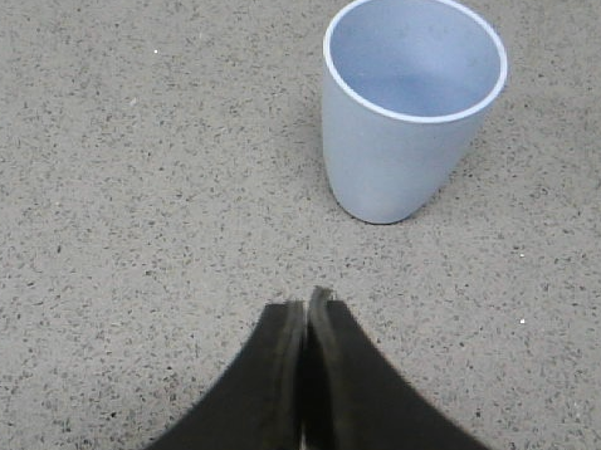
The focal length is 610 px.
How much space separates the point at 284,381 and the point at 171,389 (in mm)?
215

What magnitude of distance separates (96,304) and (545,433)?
0.724 ft

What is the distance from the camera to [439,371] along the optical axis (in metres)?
0.299

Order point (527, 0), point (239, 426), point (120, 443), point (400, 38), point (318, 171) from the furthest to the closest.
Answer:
point (527, 0) > point (318, 171) > point (400, 38) > point (120, 443) > point (239, 426)

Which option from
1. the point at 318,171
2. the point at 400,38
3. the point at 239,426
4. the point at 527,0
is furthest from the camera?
the point at 527,0

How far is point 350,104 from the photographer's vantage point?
0.822 ft

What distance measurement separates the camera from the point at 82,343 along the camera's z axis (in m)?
0.298

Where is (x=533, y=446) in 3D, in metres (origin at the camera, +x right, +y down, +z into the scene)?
(0.105, 0.100, 0.284)

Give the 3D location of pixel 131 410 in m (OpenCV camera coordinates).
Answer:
(-0.076, 0.083, 0.284)

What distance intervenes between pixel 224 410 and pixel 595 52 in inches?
16.53

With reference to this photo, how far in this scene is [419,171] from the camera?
0.278 meters

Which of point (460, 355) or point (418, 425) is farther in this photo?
point (460, 355)

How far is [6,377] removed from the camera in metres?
0.289

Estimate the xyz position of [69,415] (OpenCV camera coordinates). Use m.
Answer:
(-0.103, 0.085, 0.281)

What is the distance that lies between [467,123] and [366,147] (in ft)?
0.143

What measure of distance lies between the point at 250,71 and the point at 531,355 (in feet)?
0.768

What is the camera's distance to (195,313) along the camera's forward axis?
30.8 cm

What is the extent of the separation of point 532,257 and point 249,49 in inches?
8.55

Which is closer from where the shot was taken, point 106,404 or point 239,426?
point 239,426

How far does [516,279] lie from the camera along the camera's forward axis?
32.6 centimetres

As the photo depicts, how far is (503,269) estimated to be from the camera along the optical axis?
32.9 centimetres

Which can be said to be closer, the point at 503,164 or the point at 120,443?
the point at 120,443

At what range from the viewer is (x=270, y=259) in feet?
1.066
